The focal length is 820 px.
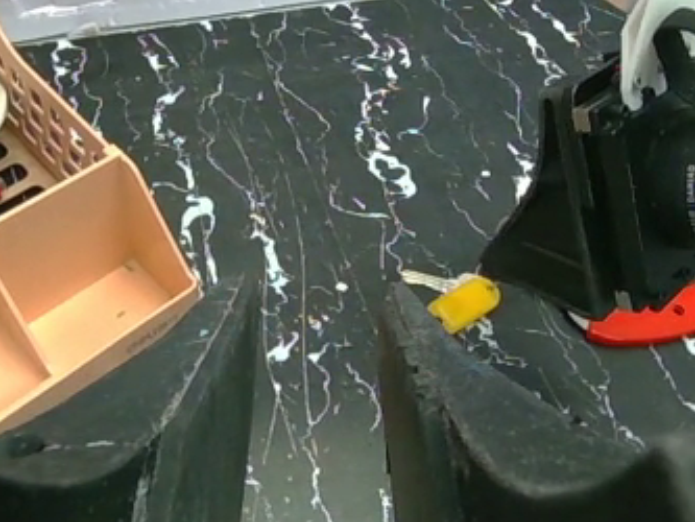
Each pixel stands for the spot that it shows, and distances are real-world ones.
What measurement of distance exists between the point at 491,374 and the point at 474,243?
41.1 cm

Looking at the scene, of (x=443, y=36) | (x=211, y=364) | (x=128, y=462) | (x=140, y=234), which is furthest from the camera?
(x=443, y=36)

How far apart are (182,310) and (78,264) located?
64mm

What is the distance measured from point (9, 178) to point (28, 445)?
0.455 metres

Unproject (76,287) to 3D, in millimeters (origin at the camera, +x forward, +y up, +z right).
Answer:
(444, -14, -148)

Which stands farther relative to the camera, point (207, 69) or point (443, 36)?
point (443, 36)

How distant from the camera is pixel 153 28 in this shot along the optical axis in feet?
1.946

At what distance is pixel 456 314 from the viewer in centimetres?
47.0

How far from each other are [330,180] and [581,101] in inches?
9.12

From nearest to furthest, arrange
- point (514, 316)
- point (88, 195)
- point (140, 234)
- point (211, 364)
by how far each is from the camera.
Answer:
1. point (211, 364)
2. point (88, 195)
3. point (140, 234)
4. point (514, 316)

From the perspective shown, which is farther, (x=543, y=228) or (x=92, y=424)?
(x=543, y=228)

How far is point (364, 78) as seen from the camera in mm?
585

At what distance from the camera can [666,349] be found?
0.476m

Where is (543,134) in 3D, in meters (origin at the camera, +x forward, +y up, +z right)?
(0.337, 0.052, 0.081)

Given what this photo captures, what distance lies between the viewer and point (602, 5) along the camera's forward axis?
67.0 centimetres

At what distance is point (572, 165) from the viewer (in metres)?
0.324

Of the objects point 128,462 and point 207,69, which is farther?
point 207,69

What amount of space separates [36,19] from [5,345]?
0.947 ft

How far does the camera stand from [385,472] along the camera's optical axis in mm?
415

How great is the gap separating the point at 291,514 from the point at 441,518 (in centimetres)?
34.3

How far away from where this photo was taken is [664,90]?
0.989 ft

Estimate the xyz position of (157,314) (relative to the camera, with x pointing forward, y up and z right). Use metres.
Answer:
(0.407, -0.026, -0.094)

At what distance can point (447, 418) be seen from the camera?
8.5 cm
